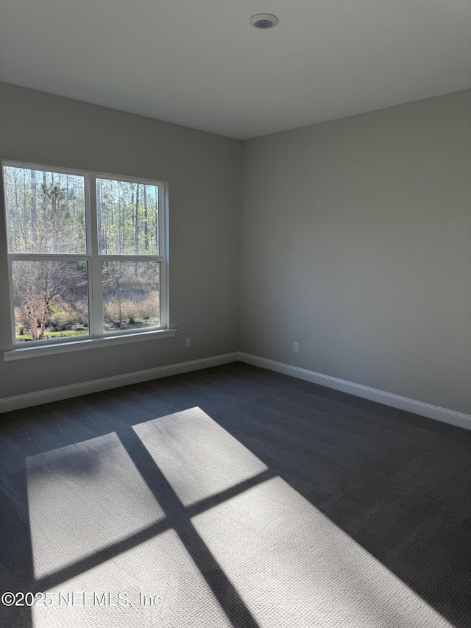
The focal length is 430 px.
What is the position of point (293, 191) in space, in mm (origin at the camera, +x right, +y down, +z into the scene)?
(639, -1350, 4727)

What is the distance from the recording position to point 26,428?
3.40 metres

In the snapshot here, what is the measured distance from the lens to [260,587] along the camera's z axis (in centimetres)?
188

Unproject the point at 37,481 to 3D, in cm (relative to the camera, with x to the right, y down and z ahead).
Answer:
(-124, 105, 268)

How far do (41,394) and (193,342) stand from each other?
70.2 inches

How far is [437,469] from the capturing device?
9.49 feet

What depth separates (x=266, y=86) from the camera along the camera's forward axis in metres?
3.37

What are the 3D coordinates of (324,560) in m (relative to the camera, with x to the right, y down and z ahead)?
(0.42, 1.17, 2.03)

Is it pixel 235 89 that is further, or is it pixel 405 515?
pixel 235 89

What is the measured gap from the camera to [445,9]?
226cm

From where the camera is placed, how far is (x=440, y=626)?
5.55ft

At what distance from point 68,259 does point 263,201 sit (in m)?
2.33

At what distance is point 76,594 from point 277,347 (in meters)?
3.56

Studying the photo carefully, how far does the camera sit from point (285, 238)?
4859mm

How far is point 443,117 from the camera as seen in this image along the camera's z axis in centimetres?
350

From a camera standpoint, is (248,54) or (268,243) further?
(268,243)

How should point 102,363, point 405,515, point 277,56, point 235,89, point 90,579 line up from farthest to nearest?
point 102,363, point 235,89, point 277,56, point 405,515, point 90,579

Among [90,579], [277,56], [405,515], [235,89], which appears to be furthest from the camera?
[235,89]

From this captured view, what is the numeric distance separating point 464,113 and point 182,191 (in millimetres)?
2745

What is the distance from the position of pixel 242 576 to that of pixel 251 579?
0.04 m

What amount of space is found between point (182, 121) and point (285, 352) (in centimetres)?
275

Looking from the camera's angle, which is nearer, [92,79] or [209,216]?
[92,79]

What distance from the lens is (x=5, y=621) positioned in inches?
66.7
